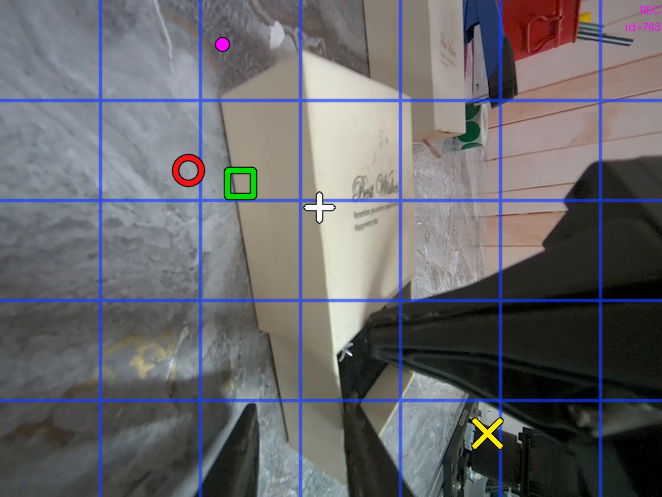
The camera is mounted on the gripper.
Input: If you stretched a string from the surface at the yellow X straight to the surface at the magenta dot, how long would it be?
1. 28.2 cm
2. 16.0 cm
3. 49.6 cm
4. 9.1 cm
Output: 3
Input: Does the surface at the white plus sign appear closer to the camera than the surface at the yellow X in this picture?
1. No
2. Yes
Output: 2
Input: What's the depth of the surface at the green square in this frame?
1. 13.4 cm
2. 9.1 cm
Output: 2
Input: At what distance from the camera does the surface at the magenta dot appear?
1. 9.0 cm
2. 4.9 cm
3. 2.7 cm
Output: 1
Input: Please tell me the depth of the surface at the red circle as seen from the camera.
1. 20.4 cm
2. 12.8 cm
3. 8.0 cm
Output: 3
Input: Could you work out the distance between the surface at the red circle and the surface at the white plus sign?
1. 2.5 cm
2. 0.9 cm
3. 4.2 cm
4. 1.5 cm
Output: 3
